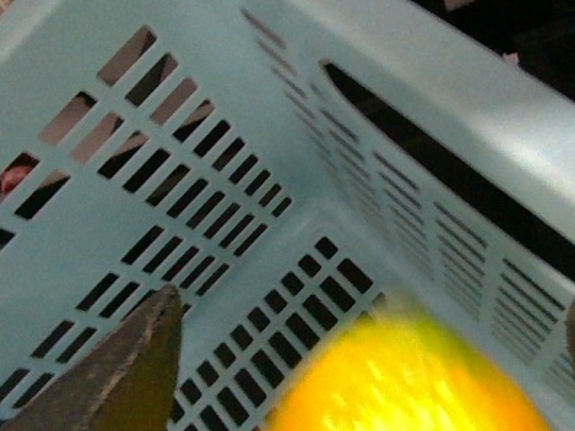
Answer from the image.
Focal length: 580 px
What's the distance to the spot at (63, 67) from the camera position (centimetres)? ~21.0 cm
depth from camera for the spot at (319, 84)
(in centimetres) ~20.0 cm
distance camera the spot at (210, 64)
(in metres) ~0.242 m
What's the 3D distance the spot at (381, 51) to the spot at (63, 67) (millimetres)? ~125 mm
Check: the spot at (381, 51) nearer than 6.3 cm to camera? nope
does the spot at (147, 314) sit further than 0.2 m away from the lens nope
